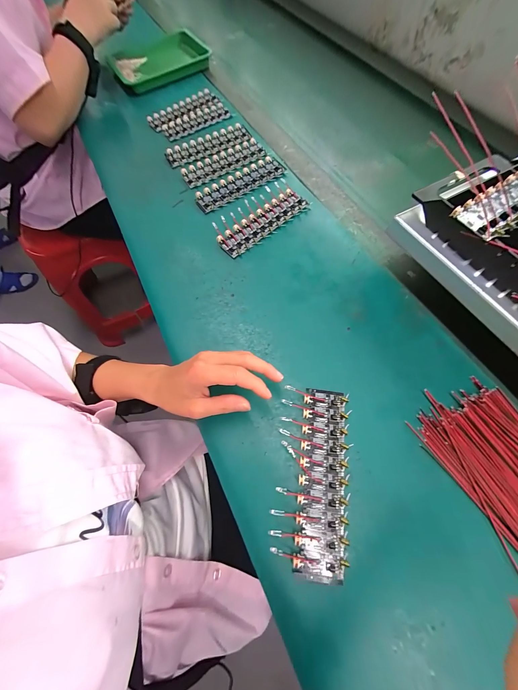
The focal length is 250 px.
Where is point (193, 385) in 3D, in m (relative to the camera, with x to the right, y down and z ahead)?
(-0.059, 0.037, 0.229)

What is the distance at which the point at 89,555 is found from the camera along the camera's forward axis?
0.584 feet

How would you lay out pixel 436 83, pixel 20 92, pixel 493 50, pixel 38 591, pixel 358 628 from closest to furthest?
pixel 38 591 → pixel 358 628 → pixel 20 92 → pixel 493 50 → pixel 436 83

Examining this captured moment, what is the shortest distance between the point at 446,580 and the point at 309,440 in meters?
0.15

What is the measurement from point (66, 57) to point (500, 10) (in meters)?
0.83

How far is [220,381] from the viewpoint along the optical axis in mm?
228

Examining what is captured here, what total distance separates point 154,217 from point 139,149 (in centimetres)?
22.0

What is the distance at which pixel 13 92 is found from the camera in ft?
1.41

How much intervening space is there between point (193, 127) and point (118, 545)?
2.184 feet

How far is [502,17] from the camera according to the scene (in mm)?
479

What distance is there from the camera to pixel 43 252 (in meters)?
0.76

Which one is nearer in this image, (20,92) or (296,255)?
(296,255)

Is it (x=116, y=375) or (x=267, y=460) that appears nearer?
(x=267, y=460)

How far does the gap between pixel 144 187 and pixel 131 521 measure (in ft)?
1.70

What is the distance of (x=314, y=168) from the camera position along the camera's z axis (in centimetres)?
44.2

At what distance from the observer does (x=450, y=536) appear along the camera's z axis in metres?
0.23

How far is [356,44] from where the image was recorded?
2.278 ft

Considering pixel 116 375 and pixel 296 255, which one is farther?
pixel 296 255

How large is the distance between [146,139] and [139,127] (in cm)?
4.5

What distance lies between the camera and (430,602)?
0.695 ft

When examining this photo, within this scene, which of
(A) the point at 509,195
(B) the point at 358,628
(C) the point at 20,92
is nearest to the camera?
(B) the point at 358,628

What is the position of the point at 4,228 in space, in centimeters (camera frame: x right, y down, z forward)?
(-132.8, -60.7, 132.6)

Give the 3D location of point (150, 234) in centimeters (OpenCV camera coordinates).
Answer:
(-17.1, -17.5, 40.3)
